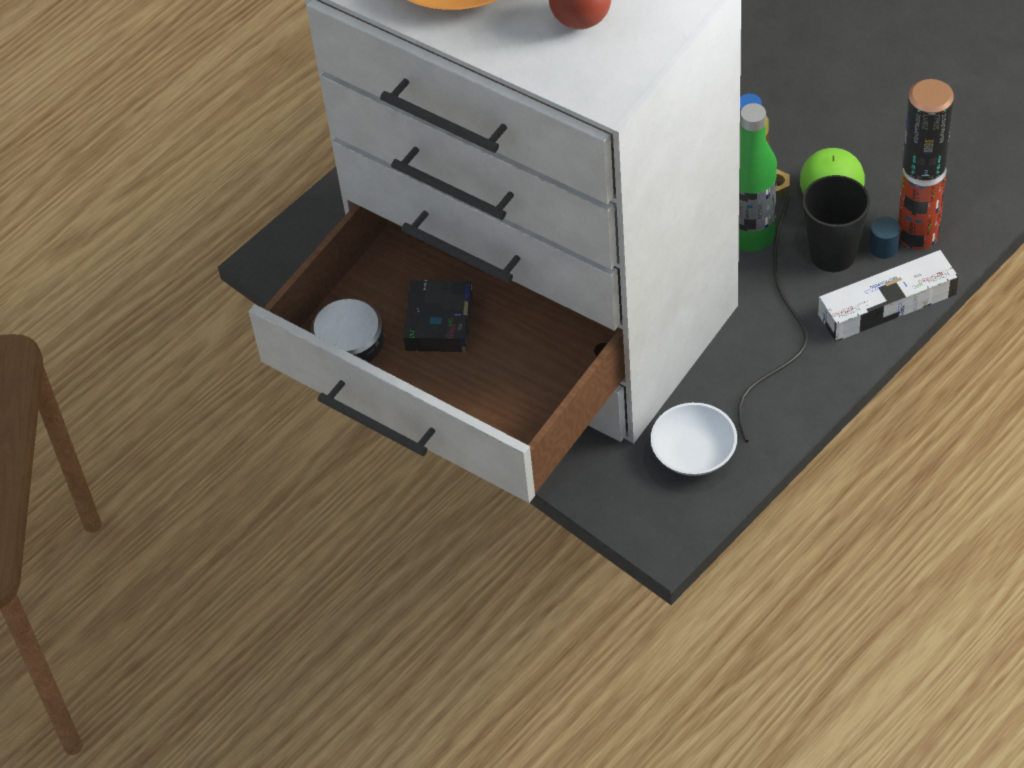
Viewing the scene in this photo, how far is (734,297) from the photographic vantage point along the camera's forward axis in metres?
3.141

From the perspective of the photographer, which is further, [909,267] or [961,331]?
[961,331]

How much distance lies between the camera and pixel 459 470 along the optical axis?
153.16 inches

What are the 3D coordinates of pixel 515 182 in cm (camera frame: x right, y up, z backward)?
(0.4, 22.0, -275.7)

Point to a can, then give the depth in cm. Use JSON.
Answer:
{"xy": [351, 327], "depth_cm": 298.8}

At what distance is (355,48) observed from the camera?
2747mm

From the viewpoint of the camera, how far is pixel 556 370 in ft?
9.760

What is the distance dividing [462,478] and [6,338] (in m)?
0.757

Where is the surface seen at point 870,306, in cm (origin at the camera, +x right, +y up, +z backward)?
(44.1, 9.5, -310.4)

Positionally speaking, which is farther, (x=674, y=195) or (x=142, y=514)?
(x=142, y=514)

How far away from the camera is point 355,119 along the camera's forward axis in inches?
112.48

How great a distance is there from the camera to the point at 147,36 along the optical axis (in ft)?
14.674

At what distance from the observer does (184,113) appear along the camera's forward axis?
4.360 meters

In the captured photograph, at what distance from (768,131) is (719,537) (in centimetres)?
57.6

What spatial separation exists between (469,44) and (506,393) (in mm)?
468

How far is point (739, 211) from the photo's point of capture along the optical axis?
3.158 m

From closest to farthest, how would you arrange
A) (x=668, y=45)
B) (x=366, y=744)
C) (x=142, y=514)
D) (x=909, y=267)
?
(x=668, y=45) < (x=909, y=267) < (x=366, y=744) < (x=142, y=514)

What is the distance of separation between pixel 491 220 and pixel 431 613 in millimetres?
1047
